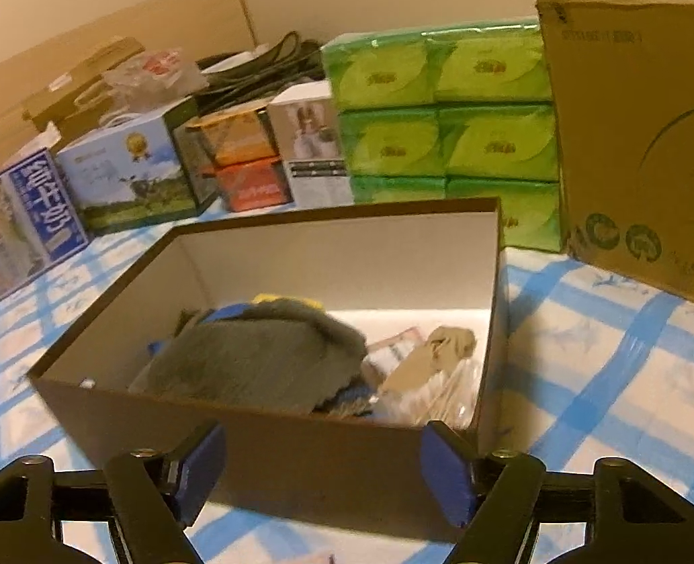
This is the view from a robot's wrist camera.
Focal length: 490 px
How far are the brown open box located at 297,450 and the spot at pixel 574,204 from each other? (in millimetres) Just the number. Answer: 376
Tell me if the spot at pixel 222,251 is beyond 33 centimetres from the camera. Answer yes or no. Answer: yes
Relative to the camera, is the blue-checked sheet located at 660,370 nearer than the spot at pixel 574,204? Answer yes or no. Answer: yes
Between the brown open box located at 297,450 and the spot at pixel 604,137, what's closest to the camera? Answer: brown open box located at 297,450
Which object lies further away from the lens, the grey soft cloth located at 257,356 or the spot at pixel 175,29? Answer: spot at pixel 175,29
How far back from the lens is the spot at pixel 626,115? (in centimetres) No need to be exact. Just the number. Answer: 37
